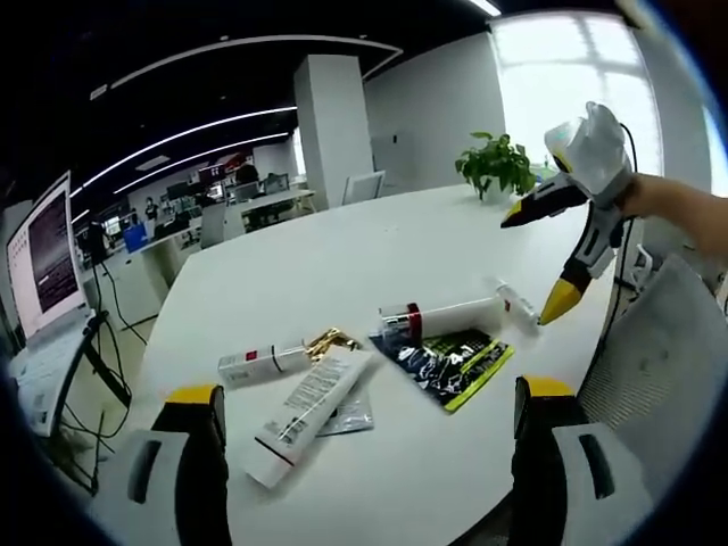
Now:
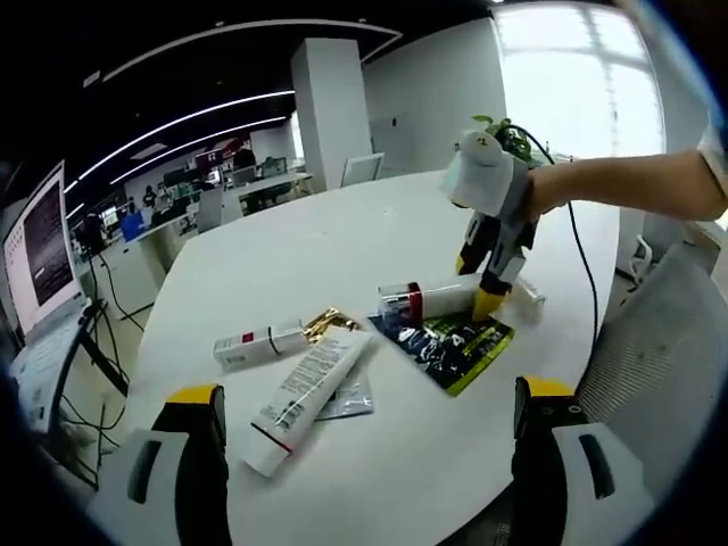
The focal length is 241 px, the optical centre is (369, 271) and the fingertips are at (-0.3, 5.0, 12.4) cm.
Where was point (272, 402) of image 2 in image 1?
[275, 417]
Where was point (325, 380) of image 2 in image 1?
[327, 397]
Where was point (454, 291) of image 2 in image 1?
[453, 311]
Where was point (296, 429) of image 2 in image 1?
[298, 444]
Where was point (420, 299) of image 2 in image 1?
[419, 320]
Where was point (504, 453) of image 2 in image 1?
[504, 460]
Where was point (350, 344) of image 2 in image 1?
[352, 362]
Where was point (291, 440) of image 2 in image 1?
[294, 454]
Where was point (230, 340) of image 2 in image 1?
[234, 358]
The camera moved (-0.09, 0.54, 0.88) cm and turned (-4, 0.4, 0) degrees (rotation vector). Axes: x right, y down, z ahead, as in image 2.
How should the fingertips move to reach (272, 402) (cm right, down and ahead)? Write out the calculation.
In image 1: (275, 417)
Lens distortion: too large to triangulate
Estimated depth ≈ 17.8 cm
Right of the camera ≈ -8.6 cm
Down from the camera ≈ 11.6 cm
From the fingertips = (right, down, depth) - fingertips = (-8.6, 11.6, 17.8) - (-0.3, 5.0, 12.4) = (-8.3, 6.6, 5.4) cm
Between the fingers? no
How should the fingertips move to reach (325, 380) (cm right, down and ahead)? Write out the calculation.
In image 1: (327, 397)
Lens distortion: too large to triangulate
Estimated depth ≈ 20.2 cm
Right of the camera ≈ -4.0 cm
Down from the camera ≈ 10.0 cm
From the fingertips = (right, down, depth) - fingertips = (-4.0, 10.0, 20.2) - (-0.3, 5.0, 12.4) = (-3.7, 5.0, 7.8) cm
Between the fingers? no
